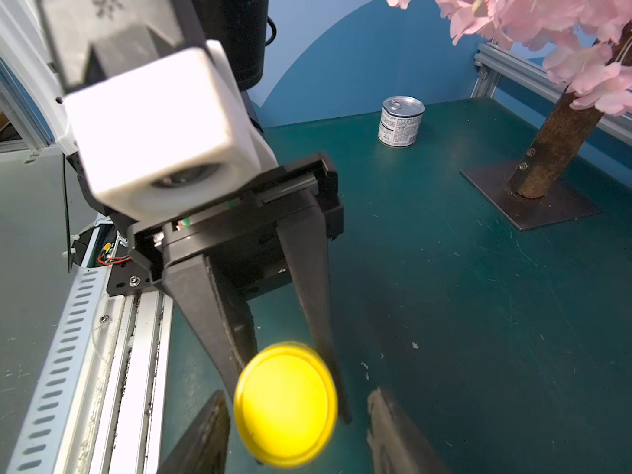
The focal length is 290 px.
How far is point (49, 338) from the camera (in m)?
0.334
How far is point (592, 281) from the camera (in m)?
0.366
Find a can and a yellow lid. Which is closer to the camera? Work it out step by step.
Can: pixel (401, 114), depth ≈ 53.7 cm
Yellow lid: pixel (286, 392), depth ≈ 9.2 cm
Depths: 9.2 < 53.7
Answer: yellow lid
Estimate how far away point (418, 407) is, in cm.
27.9
